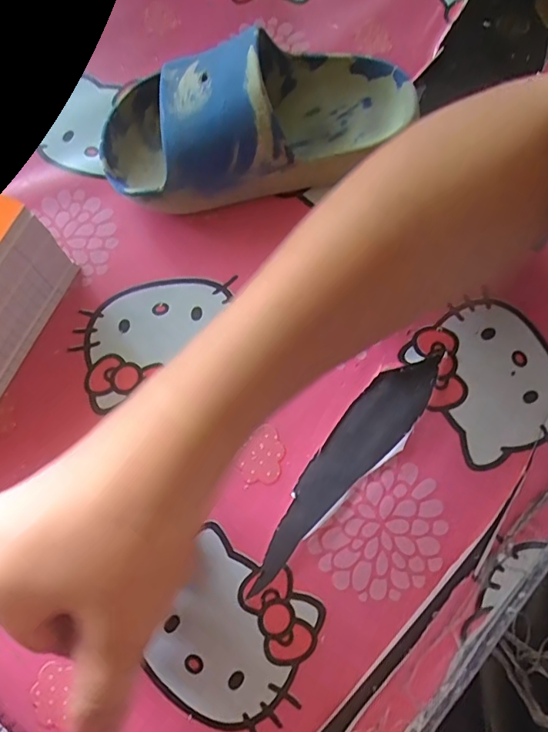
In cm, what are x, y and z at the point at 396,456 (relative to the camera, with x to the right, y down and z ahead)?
(6.1, 4.5, 24.4)

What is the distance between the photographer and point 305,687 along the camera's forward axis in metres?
0.219

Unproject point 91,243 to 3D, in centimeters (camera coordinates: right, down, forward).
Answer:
(-10.6, -7.1, 28.5)

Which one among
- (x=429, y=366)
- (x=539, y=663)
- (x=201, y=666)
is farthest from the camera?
(x=539, y=663)

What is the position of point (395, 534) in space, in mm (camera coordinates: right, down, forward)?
(59, 81, 236)

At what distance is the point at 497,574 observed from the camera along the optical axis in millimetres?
229

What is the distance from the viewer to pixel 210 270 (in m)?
0.278

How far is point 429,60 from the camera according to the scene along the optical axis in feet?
1.001

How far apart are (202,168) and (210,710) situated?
0.260 metres

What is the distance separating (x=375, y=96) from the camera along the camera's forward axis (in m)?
0.287

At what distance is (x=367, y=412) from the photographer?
0.251m

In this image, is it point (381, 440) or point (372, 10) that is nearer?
point (381, 440)

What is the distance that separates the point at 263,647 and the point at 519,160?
9.38 inches

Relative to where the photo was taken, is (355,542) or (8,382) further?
(8,382)

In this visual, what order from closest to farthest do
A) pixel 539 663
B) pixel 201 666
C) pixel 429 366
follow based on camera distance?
pixel 201 666 < pixel 429 366 < pixel 539 663

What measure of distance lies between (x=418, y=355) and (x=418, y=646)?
0.138m

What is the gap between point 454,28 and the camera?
312 millimetres

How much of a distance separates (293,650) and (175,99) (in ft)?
0.910

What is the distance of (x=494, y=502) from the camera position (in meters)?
0.237

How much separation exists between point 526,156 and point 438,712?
0.237 m

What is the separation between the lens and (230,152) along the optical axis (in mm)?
251

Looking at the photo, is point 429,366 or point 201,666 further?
point 429,366

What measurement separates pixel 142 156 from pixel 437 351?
0.663 feet
